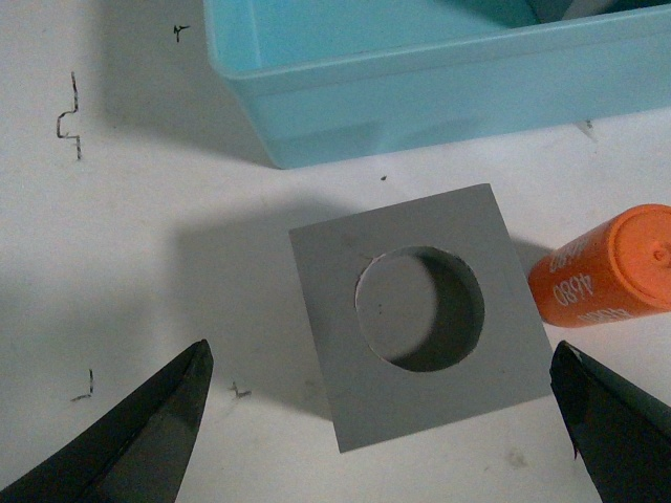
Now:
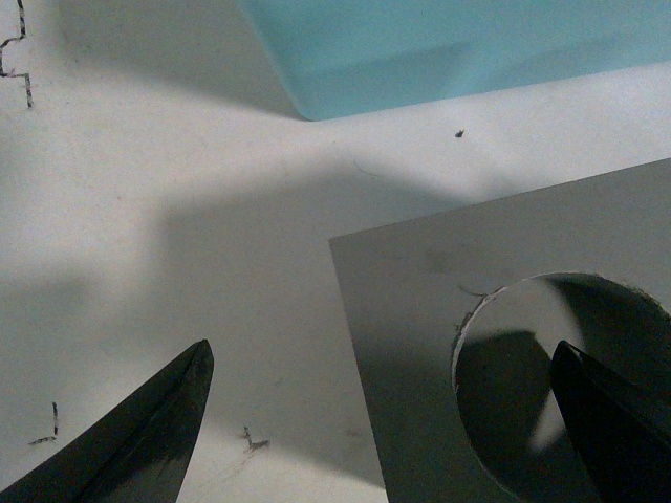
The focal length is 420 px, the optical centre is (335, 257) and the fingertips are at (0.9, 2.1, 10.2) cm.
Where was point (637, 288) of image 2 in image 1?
[454, 253]
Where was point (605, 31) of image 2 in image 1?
[466, 115]
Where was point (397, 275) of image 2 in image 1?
[327, 249]
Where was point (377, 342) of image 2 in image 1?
[315, 286]
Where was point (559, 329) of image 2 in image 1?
[422, 282]
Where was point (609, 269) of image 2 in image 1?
[439, 244]
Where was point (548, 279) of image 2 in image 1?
[413, 254]
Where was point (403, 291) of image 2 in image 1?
[329, 258]
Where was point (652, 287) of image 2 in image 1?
[461, 252]
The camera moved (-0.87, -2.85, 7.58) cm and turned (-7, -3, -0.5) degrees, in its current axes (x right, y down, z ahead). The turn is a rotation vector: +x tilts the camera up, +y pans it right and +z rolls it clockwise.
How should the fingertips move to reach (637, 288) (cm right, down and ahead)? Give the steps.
In image 1: (454, 253)
Lens distortion: small
Without the rotation = (454, 253) rotated by (7, 3, 0.5) degrees = (480, 202)
Disparity in x = 480 - 637 = -157 px
Pixels from centre = 480 - 335 = 145 px
Depth = (focal length * move right - pixels from centre * move ahead) / disparity = (420 * (-0.87) - 145 * 7.58) / (-157) = (-365.4 - 1099.1) / (-157) = -1464.5 / (-157) = 9.3 cm
Right of the camera = (x - centre x) * depth / focal length = (637 - 335) * 9.3 / 420 = 6.7 cm
Down from the camera = (y - centre y) * depth / focal length = (288 - 257) * 9.3 / 420 = 0.7 cm
From the fingertips = (right, down, depth) - fingertips = (6.7, 0.7, 9.3) - (0.9, 2.1, 10.2) = (5.8, -1.4, -0.9) cm
Would closing now pinch that exact spot? no
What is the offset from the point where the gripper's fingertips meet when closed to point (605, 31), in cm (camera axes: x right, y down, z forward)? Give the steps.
In image 1: (466, 115)
Lens distortion: small
Without the rotation = (466, 115) rotated by (7, 3, 0.5) degrees = (500, 53)
Disparity in x = 500 - 605 = -105 px
Pixels from centre = 500 - 335 = 165 px
Depth = (focal length * move right - pixels from centre * move ahead) / disparity = (420 * (-0.87) - 165 * 7.58) / (-105) = (-365.4 - 1250.7) / (-105) = -1616.1 / (-105) = 15.4 cm
Right of the camera: about 10.0 cm
Down from the camera: about -8.4 cm
From the fingertips = (right, down, depth) - fingertips = (10.0, -8.4, 15.4) - (0.9, 2.1, 10.2) = (9.1, -10.5, 5.2) cm
Would closing now pinch that exact spot? no
